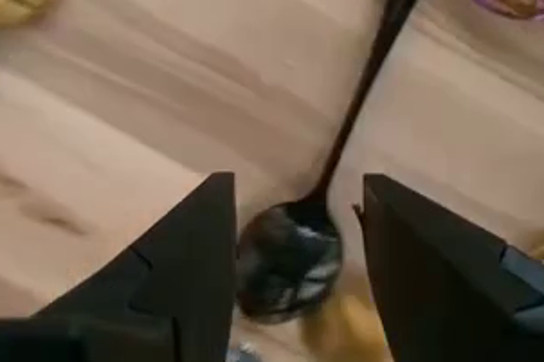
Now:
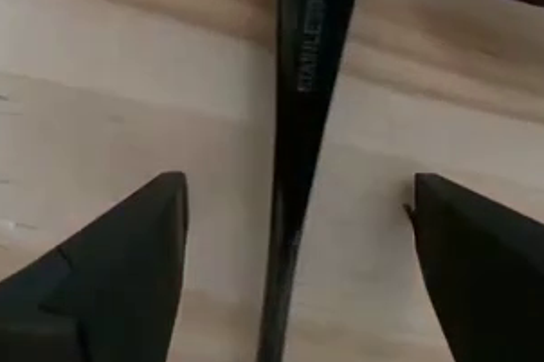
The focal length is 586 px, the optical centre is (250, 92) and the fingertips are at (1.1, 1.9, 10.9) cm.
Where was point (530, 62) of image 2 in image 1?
[485, 41]
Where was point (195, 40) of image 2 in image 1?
out of view
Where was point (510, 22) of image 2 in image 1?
[482, 22]
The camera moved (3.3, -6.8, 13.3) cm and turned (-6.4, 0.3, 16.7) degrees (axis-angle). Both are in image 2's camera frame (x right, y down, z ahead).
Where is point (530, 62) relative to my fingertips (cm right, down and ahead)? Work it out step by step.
Match in image 1: (485, 41)
Lens distortion: small
With the camera's turn undone = (485, 41) rotated by (6.4, -0.3, -16.7) degrees = (452, -92)
Disparity in y = -92 - 62 = -154 px
Pixels from centre = -92 - 92 = -184 px
Depth = (focal length * move down - pixels from centre * move ahead) / disparity = (586 * (-6.8) - (-184) * 13.3) / (-154) = (-3984.8 - (-2447.2)) / (-154) = -1537.6 / (-154) = 10.0 cm
Right of the camera = (x - centre x) * depth / focal length = (530 - 250) * 10.0 / 586 = 4.8 cm
Down from the camera = (y - centre y) * depth / focal length = (62 - 92) * 10.0 / 586 = -0.5 cm
From the fingertips = (right, down, depth) - fingertips = (4.8, -0.5, 10.0) - (1.1, 1.9, 10.9) = (3.7, -2.4, -0.9) cm
If I closed now, would that point be between the fingertips? no
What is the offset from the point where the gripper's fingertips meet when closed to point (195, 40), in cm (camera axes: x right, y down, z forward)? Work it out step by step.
Match in image 1: out of view, so can't triangulate
Estimated depth: about 10.2 cm
Right of the camera = (x - centre x) * depth / focal length = (195 - 250) * 10.2 / 586 = -1.0 cm
Down from the camera = (y - centre y) * depth / focal length = (40 - 92) * 10.2 / 586 = -0.9 cm
From the fingertips = (right, down, depth) - fingertips = (-1.0, -0.9, 10.2) - (1.1, 1.9, 10.9) = (-2.1, -2.8, -0.7) cm
If I closed now, would that point be between the fingertips? no
